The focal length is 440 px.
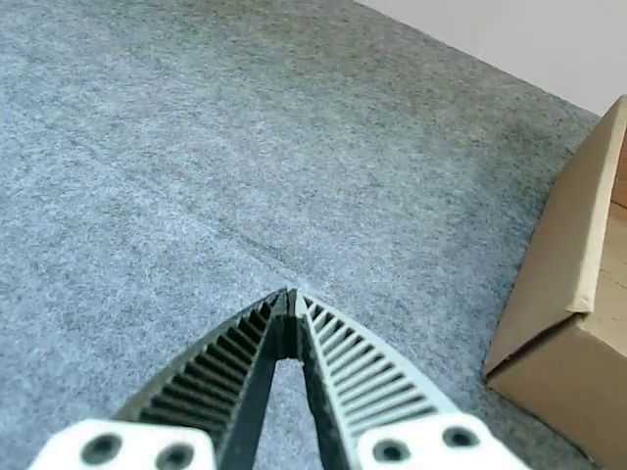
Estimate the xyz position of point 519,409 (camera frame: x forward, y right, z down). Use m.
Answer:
(0.188, 0.090, 0.075)

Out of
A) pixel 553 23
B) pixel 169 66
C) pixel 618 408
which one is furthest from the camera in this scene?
pixel 553 23

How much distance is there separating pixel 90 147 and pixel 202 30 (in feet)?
0.41

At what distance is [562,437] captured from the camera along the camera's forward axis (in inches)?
7.15

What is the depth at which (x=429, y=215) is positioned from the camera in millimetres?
243

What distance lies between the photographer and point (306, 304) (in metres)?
0.12

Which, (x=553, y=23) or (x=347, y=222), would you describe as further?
(x=553, y=23)

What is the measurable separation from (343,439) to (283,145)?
189 millimetres

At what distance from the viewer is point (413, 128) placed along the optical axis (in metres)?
0.29

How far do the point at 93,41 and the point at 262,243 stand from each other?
0.17 meters

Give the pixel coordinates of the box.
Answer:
(558,295)

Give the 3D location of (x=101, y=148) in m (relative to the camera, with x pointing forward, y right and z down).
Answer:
(0.220, -0.101, -0.041)

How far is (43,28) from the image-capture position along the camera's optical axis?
267 millimetres

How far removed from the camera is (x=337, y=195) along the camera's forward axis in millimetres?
234

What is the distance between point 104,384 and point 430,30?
371 mm

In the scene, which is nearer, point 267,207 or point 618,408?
point 618,408

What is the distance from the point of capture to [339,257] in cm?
21.0

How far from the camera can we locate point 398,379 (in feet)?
0.29
